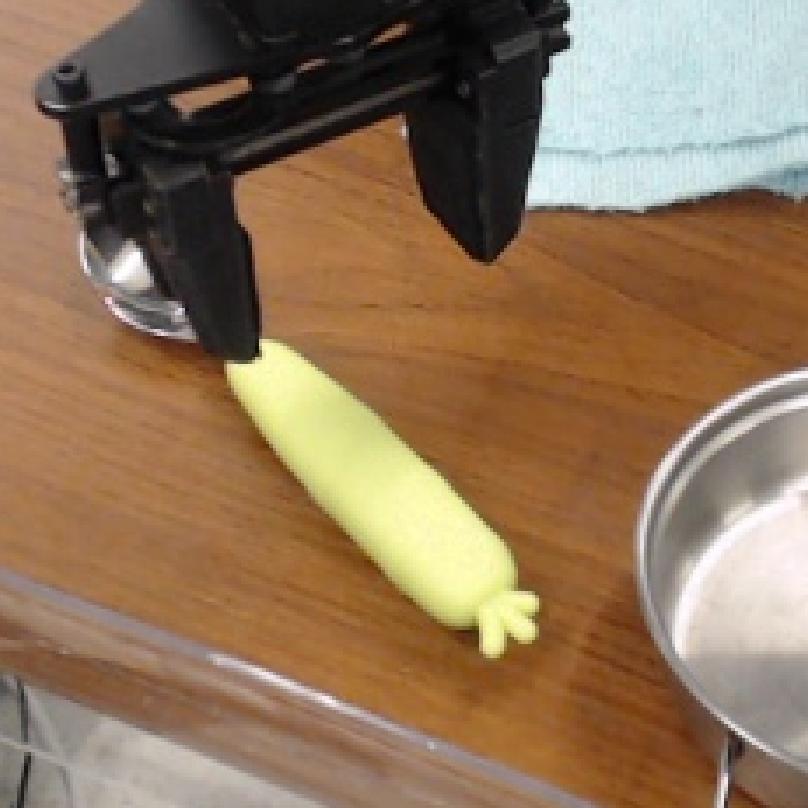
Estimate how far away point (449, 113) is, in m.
0.411
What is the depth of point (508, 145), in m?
0.400
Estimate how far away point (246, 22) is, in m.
0.363
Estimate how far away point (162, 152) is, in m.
0.363
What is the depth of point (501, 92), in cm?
39.0
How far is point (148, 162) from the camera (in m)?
0.361
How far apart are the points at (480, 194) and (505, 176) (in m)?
0.006
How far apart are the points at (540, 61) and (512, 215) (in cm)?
3.6
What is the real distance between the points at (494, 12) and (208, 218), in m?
0.066
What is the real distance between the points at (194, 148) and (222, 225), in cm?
1.4
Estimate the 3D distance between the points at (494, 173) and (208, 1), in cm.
6.5
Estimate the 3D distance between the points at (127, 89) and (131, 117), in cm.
1.3
